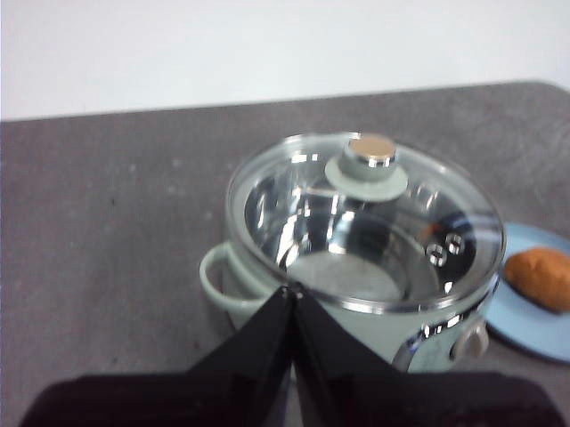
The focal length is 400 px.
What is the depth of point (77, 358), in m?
0.372
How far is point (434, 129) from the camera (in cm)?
79.4
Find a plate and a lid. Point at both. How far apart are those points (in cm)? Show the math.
Plate: pixel (537, 329), depth ≈ 43.0 cm
Lid: pixel (357, 246), depth ≈ 46.0 cm
Gap in the image plane ≈ 20.4 cm
Depth gap = 46.0 − 43.0 = 3.0 cm
Total distance = √(gap in the image plane² + depth gap²) = √(20.4² + 3.0²) = 20.6 cm
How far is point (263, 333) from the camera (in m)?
0.095
